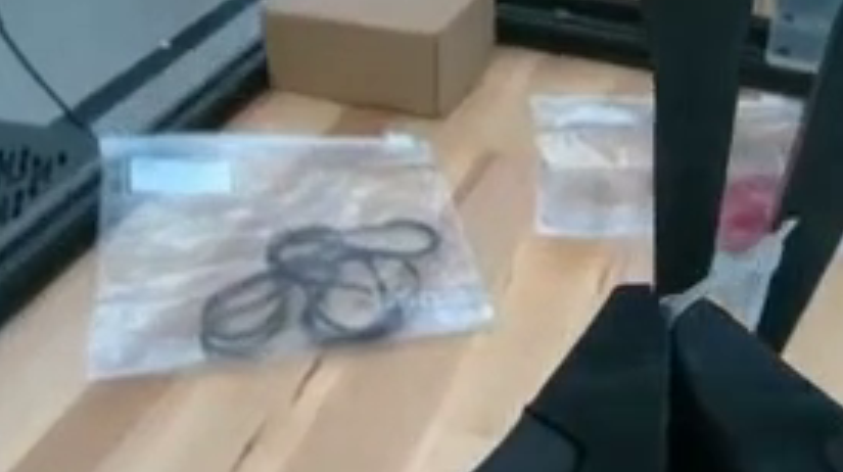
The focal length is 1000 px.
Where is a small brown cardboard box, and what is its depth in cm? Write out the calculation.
Pixel: (381, 19)
Opposite edges: (263, 11), (490, 50)
Apparent size = sqrt((490 - 263)^2 + (50 - 11)^2) = 230 px
Physical size ≈ 13.4 cm
Depth = focal length * physical size / apparent size = 1000 * 13.4 / 230 = 58.3 cm
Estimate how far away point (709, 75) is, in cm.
13.9
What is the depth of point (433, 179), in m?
0.518
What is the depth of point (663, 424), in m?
0.074
